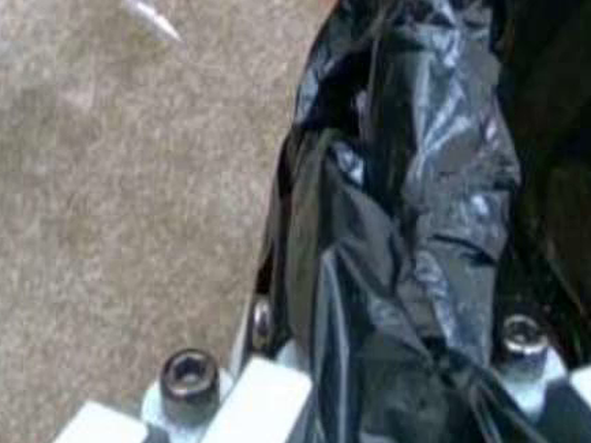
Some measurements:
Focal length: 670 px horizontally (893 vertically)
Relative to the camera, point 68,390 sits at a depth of 37 cm.
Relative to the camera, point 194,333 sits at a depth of 41 cm.
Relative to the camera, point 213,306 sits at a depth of 43 cm.
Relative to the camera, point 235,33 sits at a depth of 52 cm.
